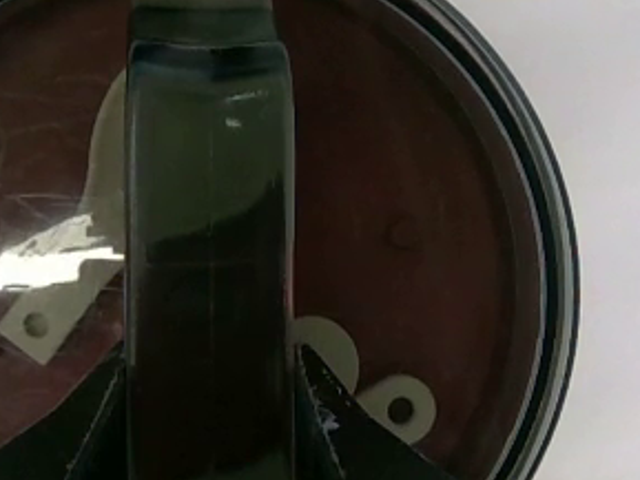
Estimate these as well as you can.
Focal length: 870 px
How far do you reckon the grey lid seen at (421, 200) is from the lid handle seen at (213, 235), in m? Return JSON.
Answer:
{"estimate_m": 0.07}
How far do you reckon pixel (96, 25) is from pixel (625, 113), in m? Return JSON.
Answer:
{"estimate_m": 0.27}
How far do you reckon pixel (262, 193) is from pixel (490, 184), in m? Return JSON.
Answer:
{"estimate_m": 0.07}
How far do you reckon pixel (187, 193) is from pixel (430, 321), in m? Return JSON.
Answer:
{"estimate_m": 0.08}
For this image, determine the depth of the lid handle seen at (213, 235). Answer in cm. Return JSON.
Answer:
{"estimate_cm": 11}
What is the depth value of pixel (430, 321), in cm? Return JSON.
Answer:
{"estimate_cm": 17}
